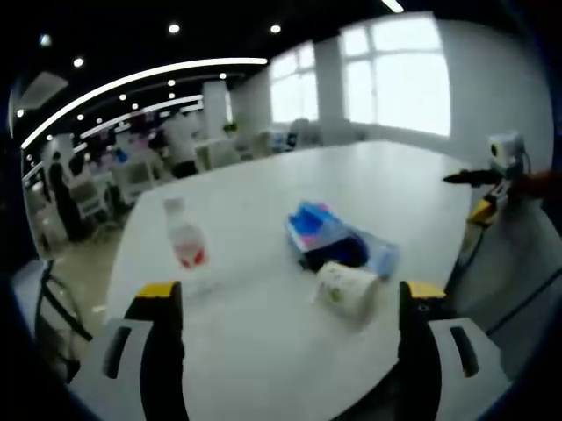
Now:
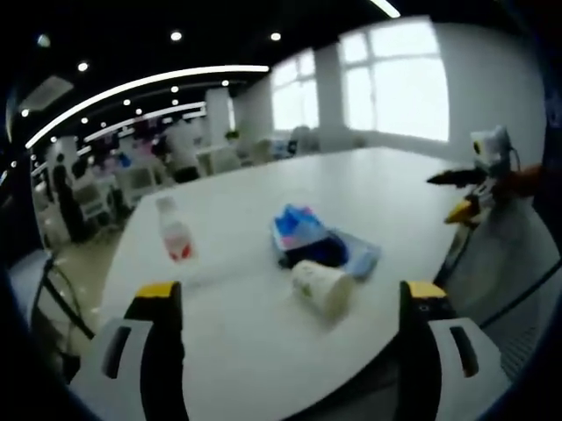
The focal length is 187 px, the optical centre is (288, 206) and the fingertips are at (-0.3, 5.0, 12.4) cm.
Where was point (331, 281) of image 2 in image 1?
[363, 284]
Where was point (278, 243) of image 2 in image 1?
[298, 243]
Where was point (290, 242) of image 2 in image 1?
[311, 242]
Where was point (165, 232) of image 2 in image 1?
[174, 236]
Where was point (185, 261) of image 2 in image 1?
[198, 267]
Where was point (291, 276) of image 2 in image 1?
[318, 280]
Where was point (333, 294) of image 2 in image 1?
[365, 298]
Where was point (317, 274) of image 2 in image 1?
[346, 277]
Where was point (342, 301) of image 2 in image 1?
[369, 304]
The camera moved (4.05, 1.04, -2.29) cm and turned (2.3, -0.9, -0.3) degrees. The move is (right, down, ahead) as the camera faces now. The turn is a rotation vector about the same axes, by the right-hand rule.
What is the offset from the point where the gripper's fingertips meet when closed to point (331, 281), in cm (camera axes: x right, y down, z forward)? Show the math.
In image 1: (363, 284)
Lens distortion: too large to triangulate
Estimated depth: about 22.7 cm
Right of the camera: about 5.6 cm
Down from the camera: about 9.9 cm
Offset = (right, down, depth) - fingertips = (5.6, 9.9, 22.7) - (-0.3, 5.0, 12.4) = (5.9, 4.9, 10.3) cm
Between the fingers? no
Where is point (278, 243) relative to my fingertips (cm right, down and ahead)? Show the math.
In image 1: (298, 243)
Lens distortion: small
Corrected for the turn = (298, 243) rotated by (-2.3, 0.9, 0.3) degrees = (301, 251)
Parallax in x = 301 - 278 = 23 px
Pixels from centre = 301 - 288 = 13 px
Depth = (focal length * move right - pixels from centre * move ahead) / parallax = (187 * 4.05 - 13 * (-2.29)) / 23 = (757.35 - (-29.77)) / 23 = 787.12 / 23 = 34.2 cm
Right of the camera = (x - centre x) * depth / focal length = (278 - 288) * 34.2 / 187 = -1.8 cm
Down from the camera = (y - centre y) * depth / focal length = (243 - 206) * 34.2 / 187 = 6.8 cm
Offset = (right, down, depth) - fingertips = (-1.8, 6.8, 34.2) - (-0.3, 5.0, 12.4) = (-1.5, 1.8, 21.8) cm
Between the fingers? no
